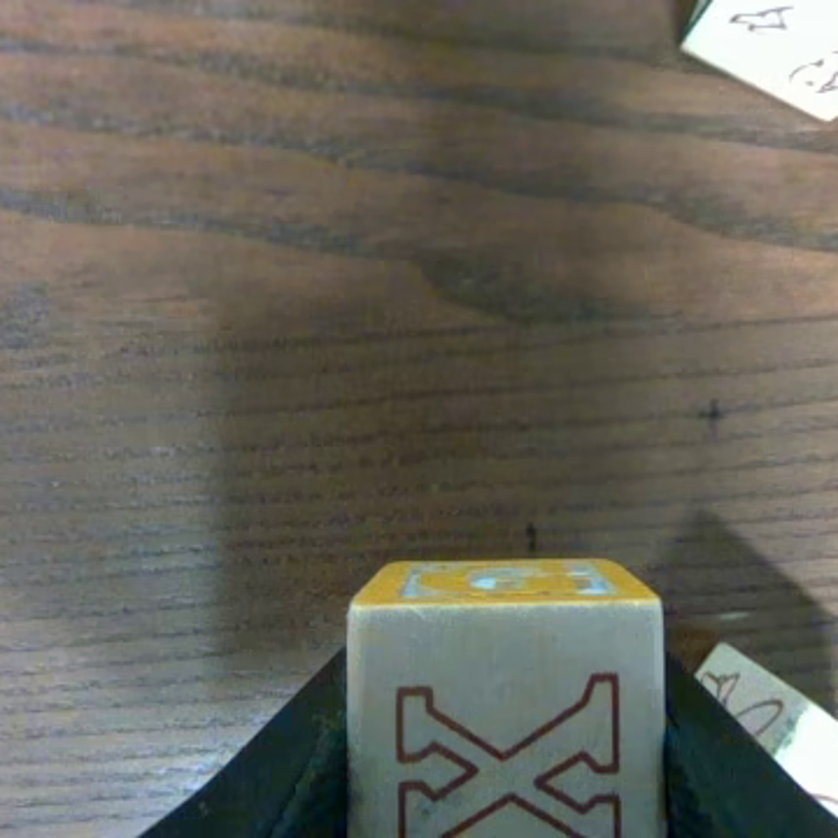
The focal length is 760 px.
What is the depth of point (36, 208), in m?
0.118
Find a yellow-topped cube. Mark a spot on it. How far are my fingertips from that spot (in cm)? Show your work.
Where the fingertips would meet: pixel (493, 687), depth ~ 9.5 cm
Yellow-topped cube: pixel (503, 650), depth ~ 7.1 cm
Ahead = object depth - fingertip depth = 7.1 - 9.5 = -2.4 cm
Right of the fingertips ~ 0.1 cm
Down from the fingertips ~ -1.2 cm
Total distance = sqrt(ahead**2 + right**2 + down**2) = sqrt((-2.4)**2 + 0.1**2 + (-1.2)**2) = 2.7 cm
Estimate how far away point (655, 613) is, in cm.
7.3
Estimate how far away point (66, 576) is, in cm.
11.7
